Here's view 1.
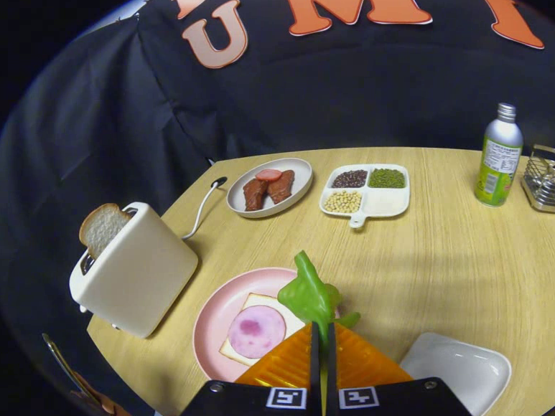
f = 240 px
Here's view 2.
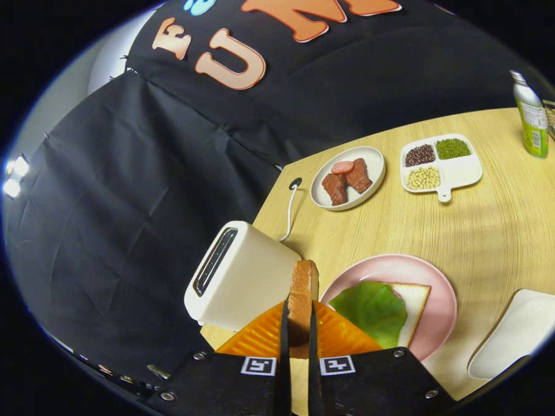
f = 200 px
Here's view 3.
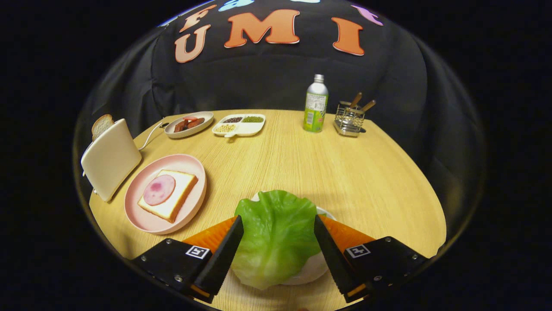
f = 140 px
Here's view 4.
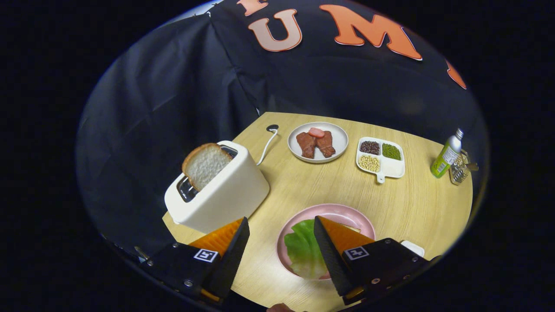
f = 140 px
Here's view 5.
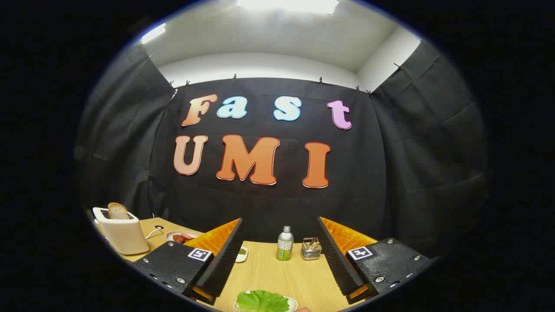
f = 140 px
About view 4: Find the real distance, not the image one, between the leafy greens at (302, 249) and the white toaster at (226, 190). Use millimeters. Around 189 mm.
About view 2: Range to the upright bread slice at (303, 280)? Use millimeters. Around 141 mm.
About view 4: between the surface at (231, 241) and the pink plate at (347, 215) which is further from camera That would be the pink plate at (347, 215).
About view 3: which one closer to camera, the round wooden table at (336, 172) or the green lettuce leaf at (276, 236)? The green lettuce leaf, by the look of it.
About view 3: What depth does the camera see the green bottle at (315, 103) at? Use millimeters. I'd say 334 mm.
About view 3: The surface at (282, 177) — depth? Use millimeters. 262 mm.
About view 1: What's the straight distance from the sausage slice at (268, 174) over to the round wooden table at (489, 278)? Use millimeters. It comes to 487 mm.
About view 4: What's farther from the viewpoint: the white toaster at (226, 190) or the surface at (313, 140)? Probably the surface at (313, 140).
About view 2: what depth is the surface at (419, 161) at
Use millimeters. Depth: 316 mm.
